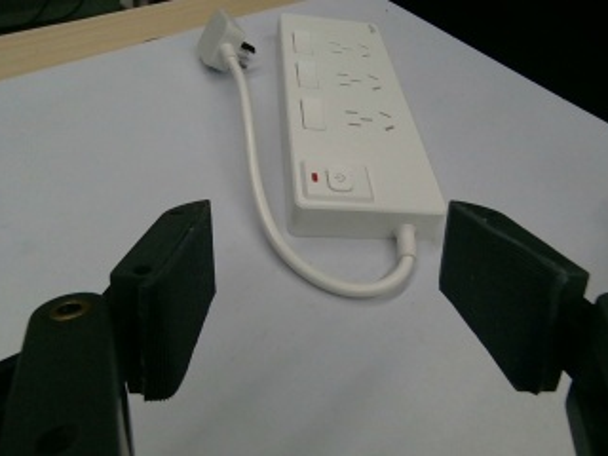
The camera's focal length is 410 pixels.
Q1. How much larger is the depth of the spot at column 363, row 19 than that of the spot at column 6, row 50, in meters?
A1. Roughly 0.11 m.

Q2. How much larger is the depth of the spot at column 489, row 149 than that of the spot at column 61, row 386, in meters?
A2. Roughly 0.26 m.

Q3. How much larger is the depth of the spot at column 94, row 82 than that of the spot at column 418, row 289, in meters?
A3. Roughly 0.07 m.

